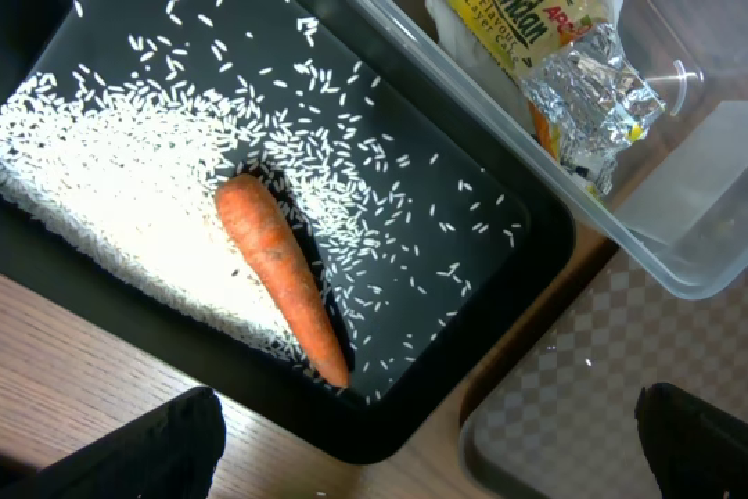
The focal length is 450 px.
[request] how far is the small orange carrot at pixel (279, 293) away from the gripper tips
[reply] 16.3 centimetres
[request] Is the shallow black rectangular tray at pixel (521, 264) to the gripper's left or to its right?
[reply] right
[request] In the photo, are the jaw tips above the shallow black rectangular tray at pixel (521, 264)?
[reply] no
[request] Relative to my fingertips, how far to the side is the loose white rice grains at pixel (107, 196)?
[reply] 16.5 centimetres left
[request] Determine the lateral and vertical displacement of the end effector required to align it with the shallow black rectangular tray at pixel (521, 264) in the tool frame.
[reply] 5.8 centimetres right, then 5.5 centimetres down
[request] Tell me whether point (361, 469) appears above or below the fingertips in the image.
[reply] below
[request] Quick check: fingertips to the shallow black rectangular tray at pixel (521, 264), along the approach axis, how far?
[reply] 17.1 centimetres
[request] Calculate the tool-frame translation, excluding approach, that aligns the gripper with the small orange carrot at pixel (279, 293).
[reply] 7.8 centimetres left, then 5.3 centimetres down
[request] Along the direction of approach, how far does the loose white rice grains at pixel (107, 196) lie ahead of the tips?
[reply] 14.8 centimetres
